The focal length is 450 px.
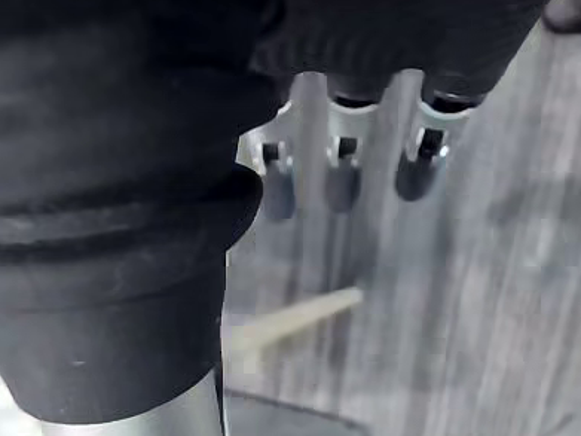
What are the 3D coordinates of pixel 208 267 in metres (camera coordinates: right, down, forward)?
(-0.011, 0.007, 0.064)

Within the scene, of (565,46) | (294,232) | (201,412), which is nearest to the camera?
(201,412)

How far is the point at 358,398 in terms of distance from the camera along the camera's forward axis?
657 millimetres

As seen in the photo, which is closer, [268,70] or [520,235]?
[268,70]

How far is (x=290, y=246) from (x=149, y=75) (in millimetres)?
645

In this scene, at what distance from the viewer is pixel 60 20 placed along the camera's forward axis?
44 mm

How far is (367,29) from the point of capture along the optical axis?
0.263 feet

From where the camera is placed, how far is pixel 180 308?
6.3 centimetres

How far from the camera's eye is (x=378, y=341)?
0.636 metres

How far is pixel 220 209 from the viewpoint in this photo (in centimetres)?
6.2

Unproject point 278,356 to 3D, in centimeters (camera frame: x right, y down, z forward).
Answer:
(-1.9, 22.5, 72.0)

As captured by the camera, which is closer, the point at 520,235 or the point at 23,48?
the point at 23,48

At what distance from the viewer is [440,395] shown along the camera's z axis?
1.961ft

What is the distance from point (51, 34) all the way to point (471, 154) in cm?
57.9

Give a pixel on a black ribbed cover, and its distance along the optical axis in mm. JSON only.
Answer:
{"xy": [98, 109], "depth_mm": 49}

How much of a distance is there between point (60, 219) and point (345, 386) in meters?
0.674

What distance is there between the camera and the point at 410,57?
0.091 metres
